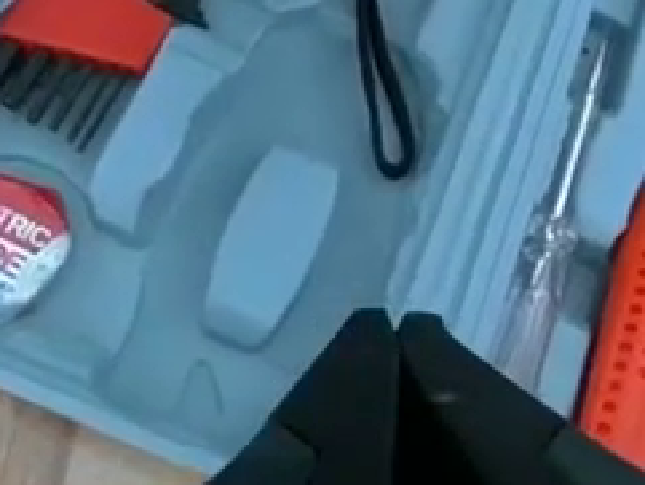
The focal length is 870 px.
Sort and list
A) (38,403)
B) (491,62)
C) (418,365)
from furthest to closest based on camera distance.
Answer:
1. (491,62)
2. (38,403)
3. (418,365)

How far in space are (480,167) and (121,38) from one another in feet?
0.295

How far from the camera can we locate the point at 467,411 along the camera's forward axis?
77 mm

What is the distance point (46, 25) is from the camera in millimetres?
198

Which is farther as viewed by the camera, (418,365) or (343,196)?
(343,196)

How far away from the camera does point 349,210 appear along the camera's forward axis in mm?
209

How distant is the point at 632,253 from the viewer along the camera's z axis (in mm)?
209

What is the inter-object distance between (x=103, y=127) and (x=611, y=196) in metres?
0.123

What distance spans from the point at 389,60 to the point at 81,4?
0.255 feet

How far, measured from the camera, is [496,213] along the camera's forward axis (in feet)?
0.669

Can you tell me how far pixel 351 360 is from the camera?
0.288 feet

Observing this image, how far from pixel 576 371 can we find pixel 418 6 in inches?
4.15

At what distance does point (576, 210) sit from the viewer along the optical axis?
0.210 metres

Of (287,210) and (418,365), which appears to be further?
(287,210)

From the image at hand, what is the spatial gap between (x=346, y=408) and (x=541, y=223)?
0.143 meters

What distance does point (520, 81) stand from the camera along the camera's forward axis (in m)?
0.217

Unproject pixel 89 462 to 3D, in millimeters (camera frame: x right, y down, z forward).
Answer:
(-51, 48, 190)

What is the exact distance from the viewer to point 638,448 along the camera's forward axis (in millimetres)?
189

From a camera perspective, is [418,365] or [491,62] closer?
[418,365]

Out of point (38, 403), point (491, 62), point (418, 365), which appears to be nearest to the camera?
point (418, 365)

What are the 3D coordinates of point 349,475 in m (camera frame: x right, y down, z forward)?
(0.002, 0.017, 0.064)

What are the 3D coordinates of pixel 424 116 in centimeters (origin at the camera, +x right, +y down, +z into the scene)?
(2.6, -3.2, 22.1)

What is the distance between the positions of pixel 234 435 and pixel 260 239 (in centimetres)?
4.4
